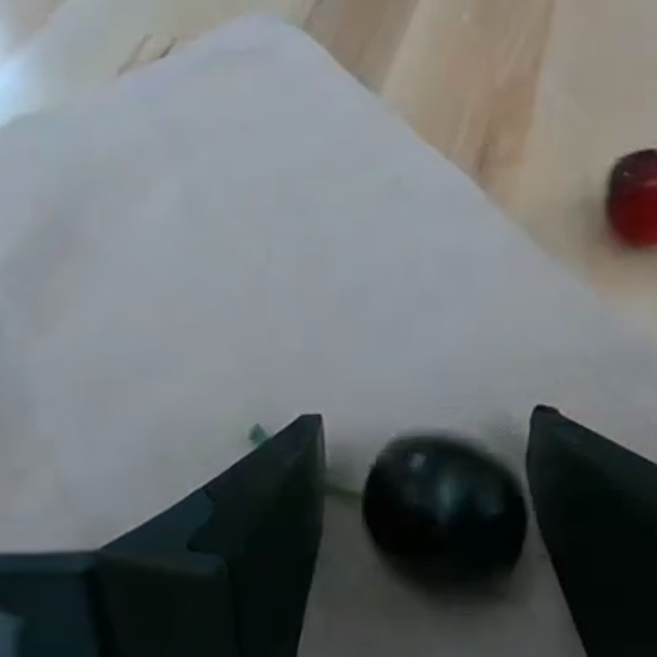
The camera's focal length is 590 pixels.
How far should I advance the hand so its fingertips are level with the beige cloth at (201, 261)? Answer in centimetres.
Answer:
4.5 centimetres
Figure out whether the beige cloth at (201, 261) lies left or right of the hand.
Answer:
left
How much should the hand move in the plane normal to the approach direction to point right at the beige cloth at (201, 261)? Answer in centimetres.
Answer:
left by 5.1 centimetres and up by 2.3 centimetres
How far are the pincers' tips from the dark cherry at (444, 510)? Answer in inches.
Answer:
0.8 inches
